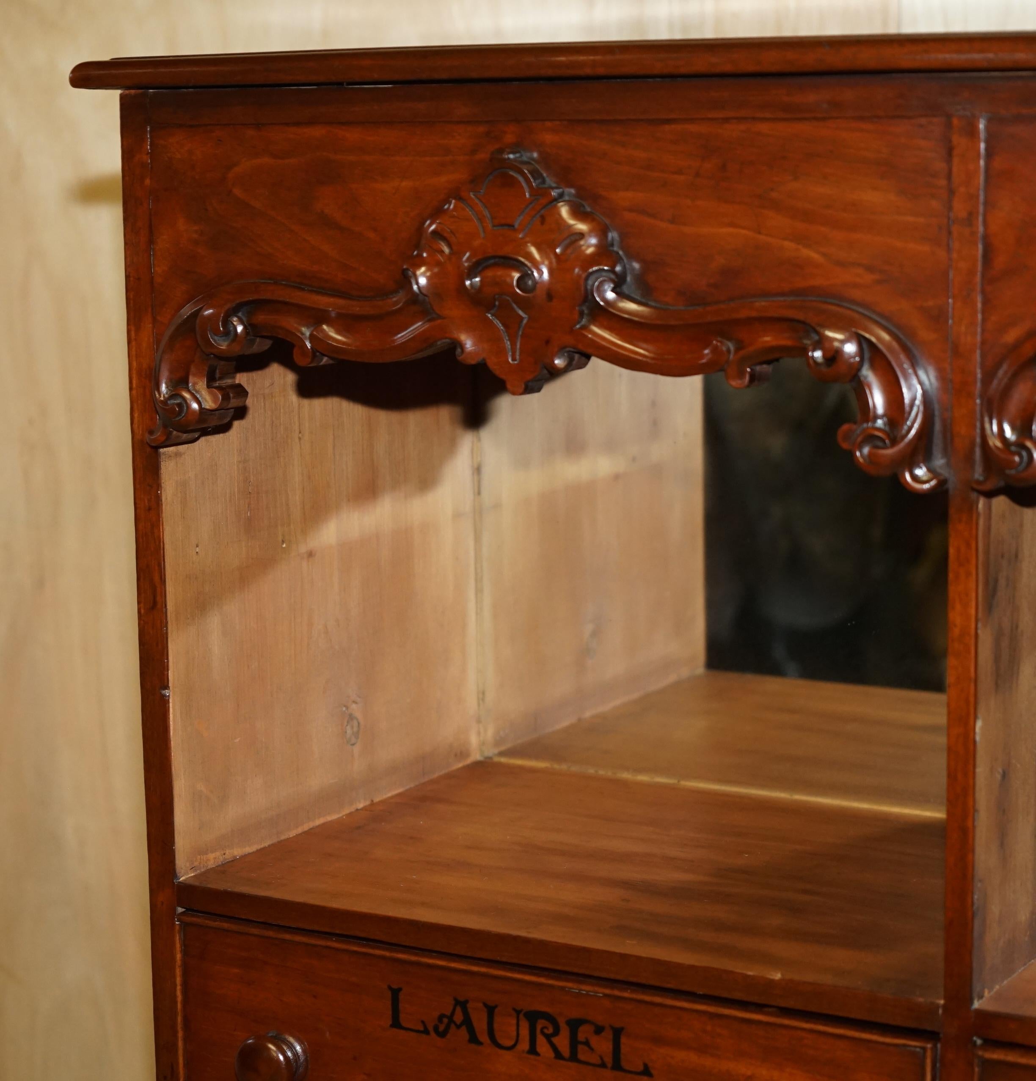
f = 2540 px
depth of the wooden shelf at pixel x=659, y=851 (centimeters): 139.6
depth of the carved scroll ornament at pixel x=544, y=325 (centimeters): 121.1
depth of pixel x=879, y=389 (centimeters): 115.1
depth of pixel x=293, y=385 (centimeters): 141.2
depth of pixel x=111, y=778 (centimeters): 169.7
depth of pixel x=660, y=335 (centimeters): 119.2
